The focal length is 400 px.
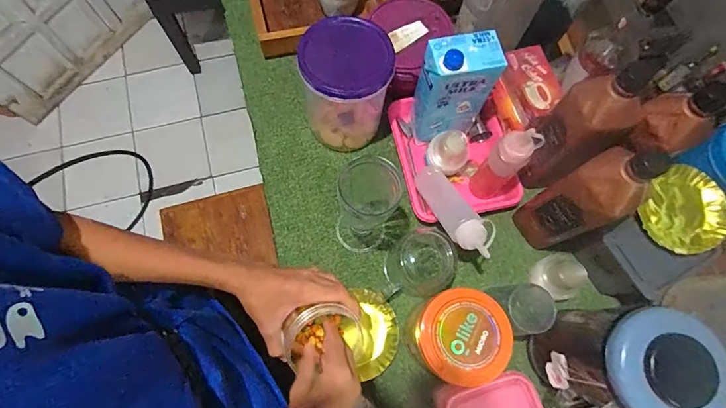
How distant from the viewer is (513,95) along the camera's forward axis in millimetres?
632

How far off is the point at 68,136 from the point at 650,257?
2148 millimetres

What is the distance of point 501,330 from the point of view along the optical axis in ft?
1.510

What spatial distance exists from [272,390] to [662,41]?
1.967 metres

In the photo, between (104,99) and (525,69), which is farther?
(104,99)

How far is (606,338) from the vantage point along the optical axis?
0.426 metres

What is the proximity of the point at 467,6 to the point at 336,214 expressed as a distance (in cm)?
39.0

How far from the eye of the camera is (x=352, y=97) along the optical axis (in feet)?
1.743

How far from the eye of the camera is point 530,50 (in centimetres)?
63.3

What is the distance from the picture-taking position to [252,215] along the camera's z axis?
1.453 meters

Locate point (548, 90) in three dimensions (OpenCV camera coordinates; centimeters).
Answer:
(28.9, -17.7, 62.1)

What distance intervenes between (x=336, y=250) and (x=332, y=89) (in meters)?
0.248

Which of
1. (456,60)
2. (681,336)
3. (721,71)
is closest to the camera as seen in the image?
(681,336)

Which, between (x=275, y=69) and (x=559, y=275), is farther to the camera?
(x=275, y=69)

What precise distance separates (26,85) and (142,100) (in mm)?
422

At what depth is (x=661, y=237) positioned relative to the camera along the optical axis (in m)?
0.555

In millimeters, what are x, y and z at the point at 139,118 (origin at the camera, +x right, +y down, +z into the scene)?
(-1042, -397, 1853)

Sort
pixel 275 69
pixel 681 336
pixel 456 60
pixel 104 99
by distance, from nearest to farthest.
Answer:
pixel 681 336 → pixel 456 60 → pixel 275 69 → pixel 104 99

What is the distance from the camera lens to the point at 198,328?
435 mm

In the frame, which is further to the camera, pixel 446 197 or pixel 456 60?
pixel 446 197

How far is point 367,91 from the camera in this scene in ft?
1.742

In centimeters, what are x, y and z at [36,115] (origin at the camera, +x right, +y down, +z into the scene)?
(-143.1, -38.8, 174.3)

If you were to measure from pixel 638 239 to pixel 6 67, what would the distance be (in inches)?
81.87
